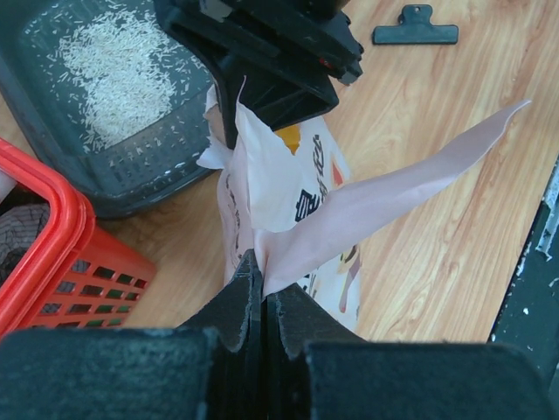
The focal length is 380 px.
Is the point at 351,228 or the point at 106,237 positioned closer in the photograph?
the point at 351,228

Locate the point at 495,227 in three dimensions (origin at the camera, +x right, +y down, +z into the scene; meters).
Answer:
(0.232, 0.018, 0.411)

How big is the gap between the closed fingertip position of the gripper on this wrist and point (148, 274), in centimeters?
26.7

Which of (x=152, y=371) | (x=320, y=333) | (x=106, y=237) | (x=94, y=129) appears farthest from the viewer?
(x=94, y=129)

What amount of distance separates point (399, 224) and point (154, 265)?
0.268 meters

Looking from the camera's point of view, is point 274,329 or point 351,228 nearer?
point 274,329

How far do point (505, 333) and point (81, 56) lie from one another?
1.923 ft

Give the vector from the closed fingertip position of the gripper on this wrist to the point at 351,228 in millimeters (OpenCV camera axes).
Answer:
(28, -13, -32)

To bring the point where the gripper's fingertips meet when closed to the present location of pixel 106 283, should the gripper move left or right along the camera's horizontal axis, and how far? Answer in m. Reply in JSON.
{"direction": "left", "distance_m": 0.127}

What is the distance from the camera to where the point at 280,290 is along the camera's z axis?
0.101 metres

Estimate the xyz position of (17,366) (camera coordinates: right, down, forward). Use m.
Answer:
(-0.022, 0.013, 0.030)

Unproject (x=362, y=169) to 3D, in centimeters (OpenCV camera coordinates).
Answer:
(9.4, -4.6, 43.2)

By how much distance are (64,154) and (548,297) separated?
1.651ft

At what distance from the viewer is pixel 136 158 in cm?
36.6

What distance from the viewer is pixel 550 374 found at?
1.216ft

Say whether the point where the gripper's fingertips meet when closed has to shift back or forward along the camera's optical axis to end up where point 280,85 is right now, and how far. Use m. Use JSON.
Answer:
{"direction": "forward", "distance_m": 0.045}

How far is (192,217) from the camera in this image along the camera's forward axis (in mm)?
425

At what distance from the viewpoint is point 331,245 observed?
0.116m

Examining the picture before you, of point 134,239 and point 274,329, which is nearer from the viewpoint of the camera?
point 274,329

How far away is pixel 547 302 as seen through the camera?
15.28 inches

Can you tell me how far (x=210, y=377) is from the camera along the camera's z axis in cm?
3.4

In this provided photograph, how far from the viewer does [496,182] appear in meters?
0.423

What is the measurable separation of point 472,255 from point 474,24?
0.287 metres

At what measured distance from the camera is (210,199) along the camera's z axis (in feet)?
1.408

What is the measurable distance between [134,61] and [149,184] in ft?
0.668

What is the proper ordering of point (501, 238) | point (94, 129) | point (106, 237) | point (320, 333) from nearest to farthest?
point (320, 333), point (106, 237), point (501, 238), point (94, 129)

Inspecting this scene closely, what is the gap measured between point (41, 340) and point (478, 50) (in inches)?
21.38
